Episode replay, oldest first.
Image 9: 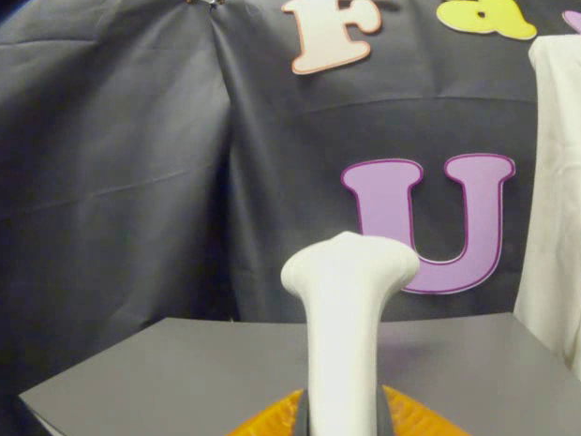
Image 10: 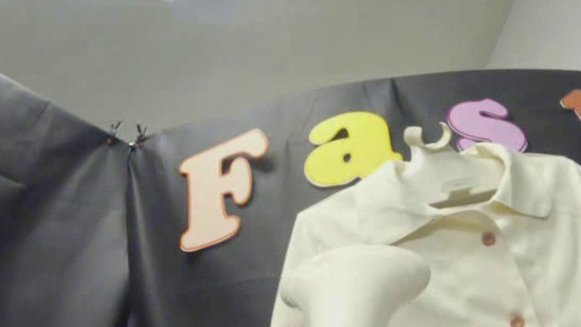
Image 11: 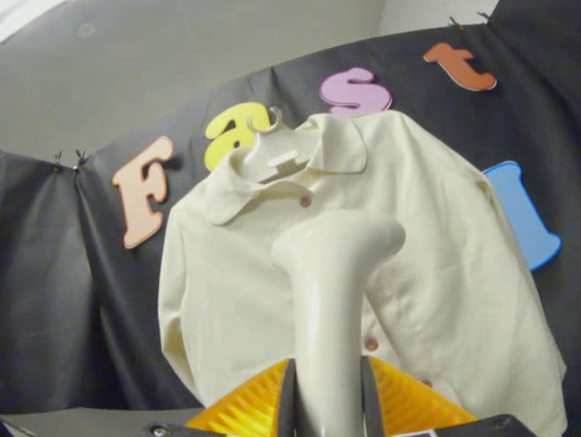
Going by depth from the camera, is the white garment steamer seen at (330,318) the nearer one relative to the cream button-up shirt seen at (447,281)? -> yes
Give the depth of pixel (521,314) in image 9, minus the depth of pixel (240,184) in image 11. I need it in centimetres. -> -13
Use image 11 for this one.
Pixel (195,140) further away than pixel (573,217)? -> yes
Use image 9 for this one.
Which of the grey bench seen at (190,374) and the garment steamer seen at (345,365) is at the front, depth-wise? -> garment steamer
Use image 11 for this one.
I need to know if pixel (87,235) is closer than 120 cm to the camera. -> yes
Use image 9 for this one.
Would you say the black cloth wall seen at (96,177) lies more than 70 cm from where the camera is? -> no
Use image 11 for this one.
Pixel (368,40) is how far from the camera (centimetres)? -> 91
